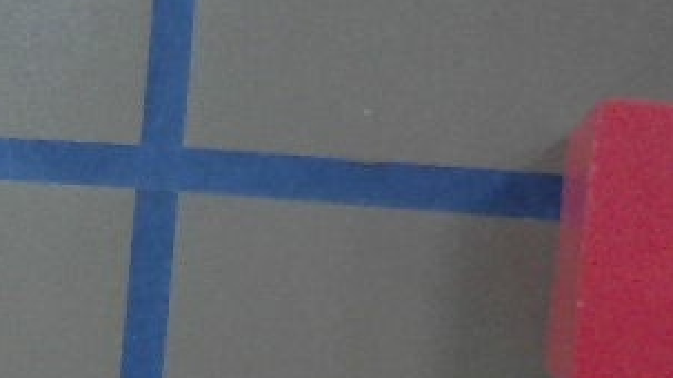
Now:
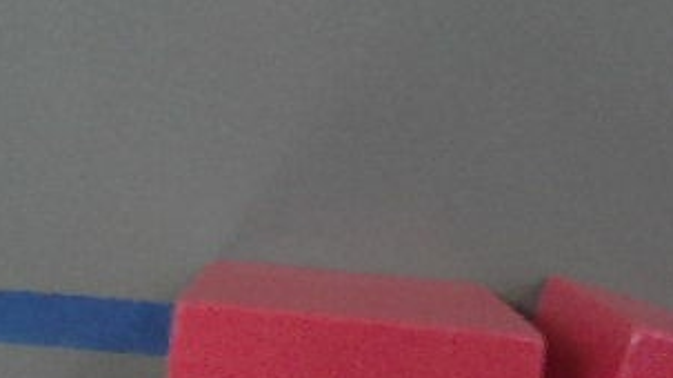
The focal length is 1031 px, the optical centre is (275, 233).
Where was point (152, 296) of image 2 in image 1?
[517, 166]
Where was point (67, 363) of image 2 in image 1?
[439, 224]
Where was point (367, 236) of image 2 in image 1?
out of view
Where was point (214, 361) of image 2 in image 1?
[631, 147]
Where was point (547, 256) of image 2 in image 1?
out of view
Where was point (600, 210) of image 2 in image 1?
out of view
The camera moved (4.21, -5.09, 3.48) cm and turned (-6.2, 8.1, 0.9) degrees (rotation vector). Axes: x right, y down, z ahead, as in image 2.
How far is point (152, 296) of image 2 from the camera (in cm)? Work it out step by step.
In image 1: (517, 166)
Lens distortion: small
With the camera's turn undone = (517, 166) rotated by (6.2, -8.1, -0.9) degrees = (367, 53)
Parallax in y = 53 - 296 = -243 px
Pixels from centre = 53 - 233 = -180 px
Depth = (focal length * move down - pixels from centre * move ahead) / parallax = (1031 * (-5.09) - (-180) * 3.48) / (-243) = (-5247.79 - (-626.4)) / (-243) = -4621.39 / (-243) = 19.0 cm
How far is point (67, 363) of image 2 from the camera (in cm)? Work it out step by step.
In image 1: (439, 224)
Lens distortion: small
With the camera's turn undone = (439, 224) rotated by (6.2, -8.1, -0.9) degrees = (291, 111)
Parallax in y = 111 - 363 = -252 px
Pixels from centre = 111 - 233 = -122 px
Depth = (focal length * move down - pixels from centre * move ahead) / parallax = (1031 * (-5.09) - (-122) * 3.48) / (-252) = (-5247.79 - (-424.56)) / (-252) = -4823.23 / (-252) = 19.1 cm
